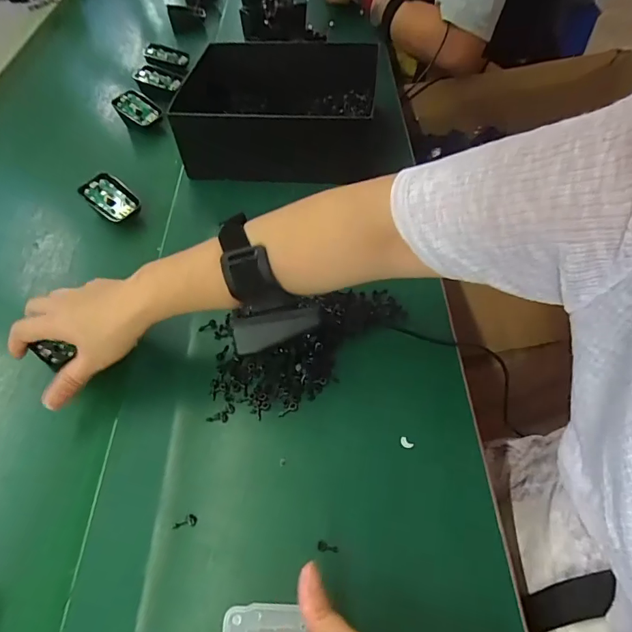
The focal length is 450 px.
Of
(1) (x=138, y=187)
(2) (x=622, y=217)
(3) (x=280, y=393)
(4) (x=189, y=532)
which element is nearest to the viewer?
(2) (x=622, y=217)

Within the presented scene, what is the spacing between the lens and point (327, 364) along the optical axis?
15.52 inches

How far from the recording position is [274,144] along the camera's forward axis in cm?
51.2

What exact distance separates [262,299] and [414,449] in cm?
16.6

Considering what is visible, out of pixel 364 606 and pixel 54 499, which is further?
pixel 54 499

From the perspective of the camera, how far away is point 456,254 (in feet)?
0.926

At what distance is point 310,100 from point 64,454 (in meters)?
0.528

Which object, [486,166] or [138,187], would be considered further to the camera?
[138,187]

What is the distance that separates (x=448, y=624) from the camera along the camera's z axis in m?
0.276

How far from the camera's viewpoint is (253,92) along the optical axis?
0.621 meters

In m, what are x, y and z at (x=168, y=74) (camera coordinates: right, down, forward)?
(-0.223, -0.366, 0.683)

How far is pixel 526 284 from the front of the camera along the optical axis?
0.926 ft

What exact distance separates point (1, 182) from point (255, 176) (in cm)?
139.6

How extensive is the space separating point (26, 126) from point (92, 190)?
116.8 cm

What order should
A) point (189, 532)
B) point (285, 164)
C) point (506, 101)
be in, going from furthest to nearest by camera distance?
point (506, 101), point (285, 164), point (189, 532)

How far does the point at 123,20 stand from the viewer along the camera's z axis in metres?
1.170

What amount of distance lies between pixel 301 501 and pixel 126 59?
129.6cm

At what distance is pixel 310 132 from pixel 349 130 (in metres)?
0.043

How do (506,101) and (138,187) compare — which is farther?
(138,187)

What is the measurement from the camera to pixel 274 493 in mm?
338

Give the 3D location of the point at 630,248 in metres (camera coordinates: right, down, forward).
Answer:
(0.149, -0.032, 0.213)

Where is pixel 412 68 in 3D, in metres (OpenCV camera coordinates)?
(0.187, -0.477, 0.871)

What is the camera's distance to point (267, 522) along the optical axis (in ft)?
1.068
